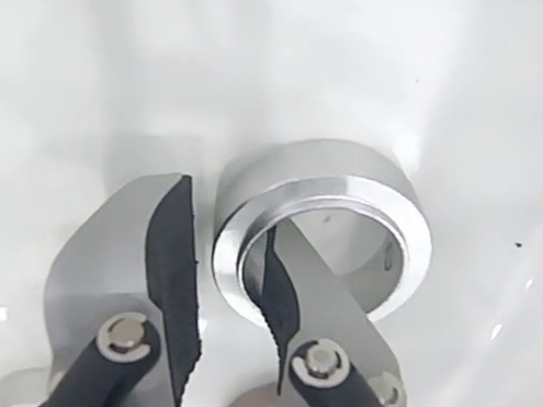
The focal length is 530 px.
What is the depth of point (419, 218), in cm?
11.3
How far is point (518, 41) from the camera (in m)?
0.098
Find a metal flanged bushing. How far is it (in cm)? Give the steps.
Position in the image: (349, 198)
Edges: (216, 235), (428, 225)
Size in the image = √((428 - 216)² + (235 - 225)²) = 212 px
Actual size ≈ 4.6 cm
Depth = focal length · actual size / size in the image = 530 · 4.6 / 212 = 11.5 cm
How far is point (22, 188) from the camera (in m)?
0.121
